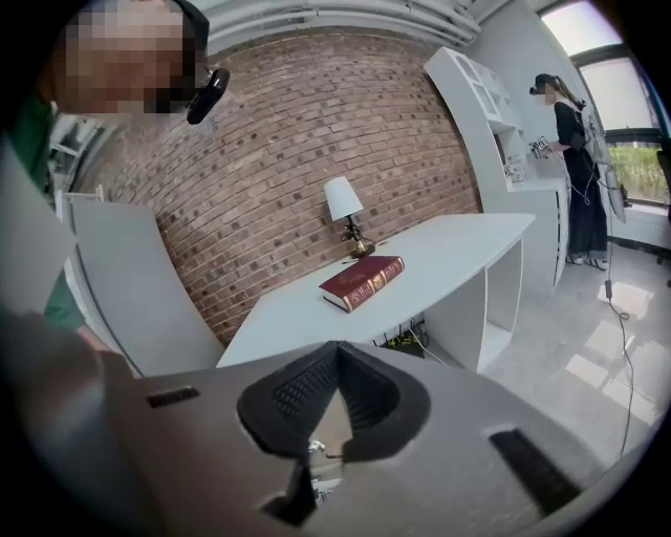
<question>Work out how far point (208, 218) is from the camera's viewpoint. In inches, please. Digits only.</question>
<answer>26.9</answer>
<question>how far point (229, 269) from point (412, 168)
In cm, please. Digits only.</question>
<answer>123.5</answer>
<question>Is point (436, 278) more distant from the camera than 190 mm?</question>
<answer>yep</answer>
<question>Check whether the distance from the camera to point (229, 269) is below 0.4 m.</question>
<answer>nope</answer>
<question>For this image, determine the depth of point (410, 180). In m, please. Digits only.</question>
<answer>0.865</answer>
